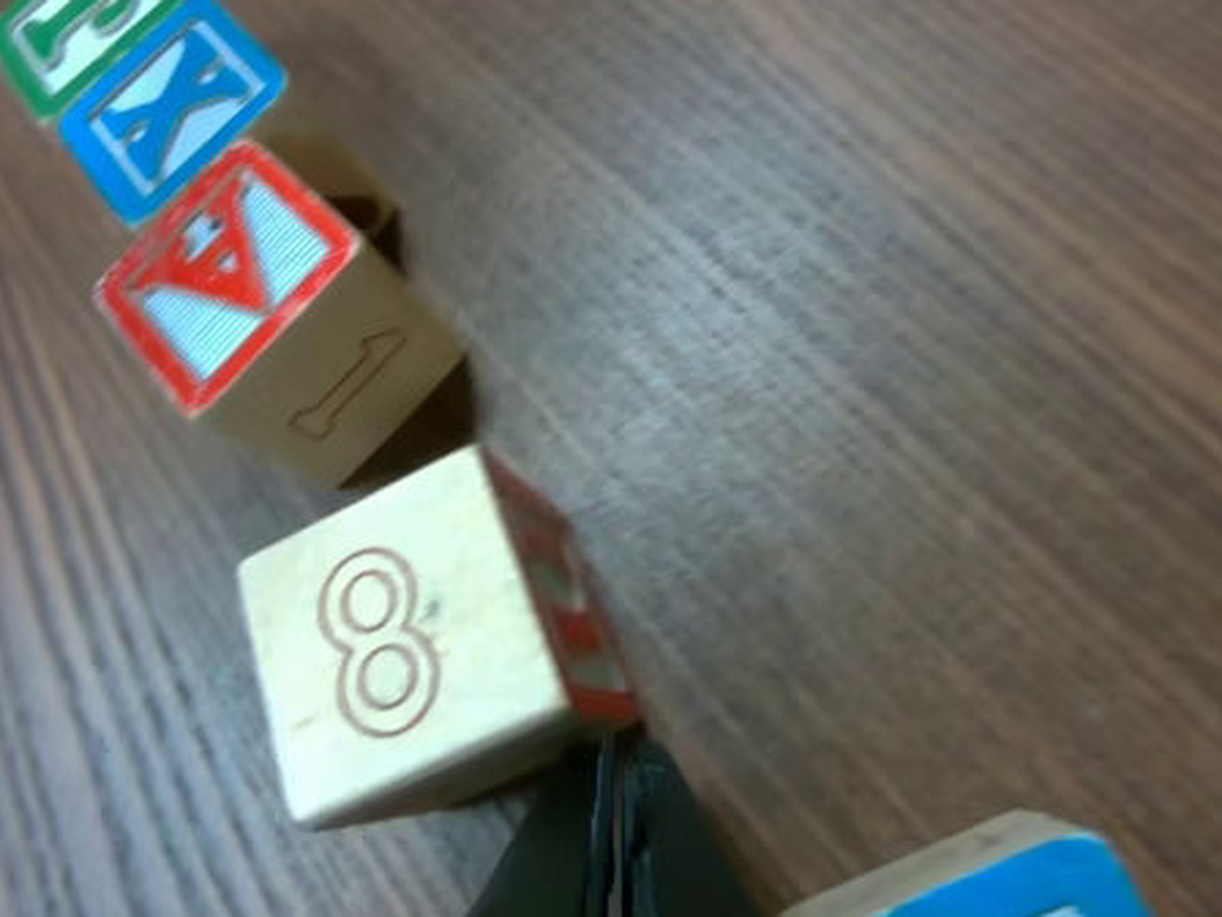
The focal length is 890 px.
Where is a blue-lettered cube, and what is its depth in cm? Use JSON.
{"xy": [167, 107], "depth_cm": 12.3}
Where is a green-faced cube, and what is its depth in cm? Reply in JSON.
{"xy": [88, 9], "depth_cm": 13.5}
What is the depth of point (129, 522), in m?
0.140
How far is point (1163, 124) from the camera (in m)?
0.114
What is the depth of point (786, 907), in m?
0.097
